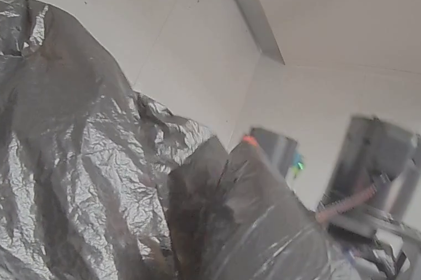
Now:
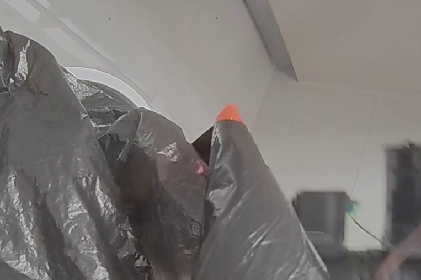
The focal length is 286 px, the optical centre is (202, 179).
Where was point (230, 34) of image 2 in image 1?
[212, 18]
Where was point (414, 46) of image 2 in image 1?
[401, 24]
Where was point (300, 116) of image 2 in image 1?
[287, 100]
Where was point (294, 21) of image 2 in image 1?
[278, 3]
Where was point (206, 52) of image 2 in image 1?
[188, 37]
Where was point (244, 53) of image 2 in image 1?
[227, 37]
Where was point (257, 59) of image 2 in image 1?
[242, 43]
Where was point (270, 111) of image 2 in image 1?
[256, 96]
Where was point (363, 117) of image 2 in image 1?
[352, 99]
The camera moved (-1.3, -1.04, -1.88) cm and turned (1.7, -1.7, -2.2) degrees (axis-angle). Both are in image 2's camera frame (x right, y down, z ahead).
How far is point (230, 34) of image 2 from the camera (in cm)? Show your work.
In image 1: (212, 18)
Lens distortion: too large to triangulate
Depth ≈ 78.3 cm
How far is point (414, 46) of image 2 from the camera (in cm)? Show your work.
In image 1: (401, 24)
Lens distortion: too large to triangulate
Depth ≈ 58.5 cm
